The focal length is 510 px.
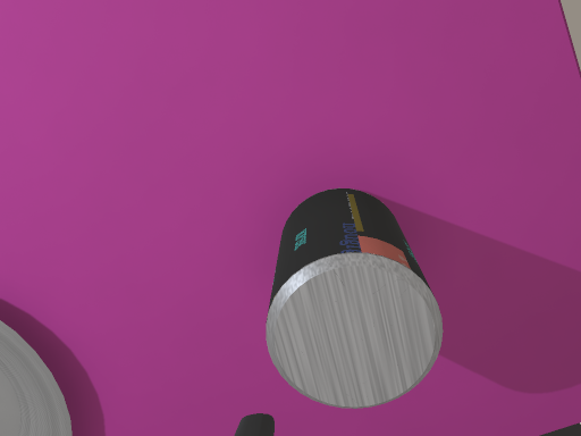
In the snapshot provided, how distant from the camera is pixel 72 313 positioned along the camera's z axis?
0.337 m

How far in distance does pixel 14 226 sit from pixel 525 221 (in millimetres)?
316

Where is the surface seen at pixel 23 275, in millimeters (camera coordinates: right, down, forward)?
(-174, 37, 330)

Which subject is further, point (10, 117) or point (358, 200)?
point (10, 117)

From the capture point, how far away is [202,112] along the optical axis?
0.292 m

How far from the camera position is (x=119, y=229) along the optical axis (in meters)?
0.317

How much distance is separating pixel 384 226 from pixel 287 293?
0.217 feet

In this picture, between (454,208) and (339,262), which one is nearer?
(339,262)

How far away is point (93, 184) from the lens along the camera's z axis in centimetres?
30.8

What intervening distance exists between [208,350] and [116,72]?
0.607 feet

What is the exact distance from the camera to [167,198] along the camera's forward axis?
1.014 feet

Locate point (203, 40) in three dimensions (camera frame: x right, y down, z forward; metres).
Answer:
(-0.048, -0.098, 0.280)

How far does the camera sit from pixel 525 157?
0.292 metres

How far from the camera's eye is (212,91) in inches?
11.34

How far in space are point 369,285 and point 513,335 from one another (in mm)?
177

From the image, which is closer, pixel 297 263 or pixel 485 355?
pixel 297 263

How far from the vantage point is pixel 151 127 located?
0.971ft

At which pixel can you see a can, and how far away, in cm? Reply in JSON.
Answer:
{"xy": [350, 303], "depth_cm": 20.4}
